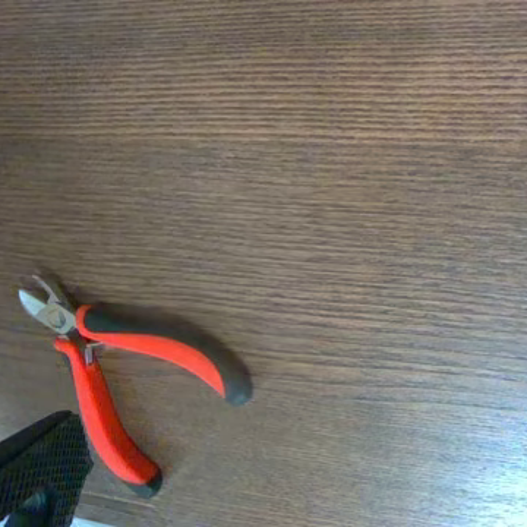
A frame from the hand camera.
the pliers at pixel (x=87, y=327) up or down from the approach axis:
down
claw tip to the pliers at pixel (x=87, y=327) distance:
14 cm
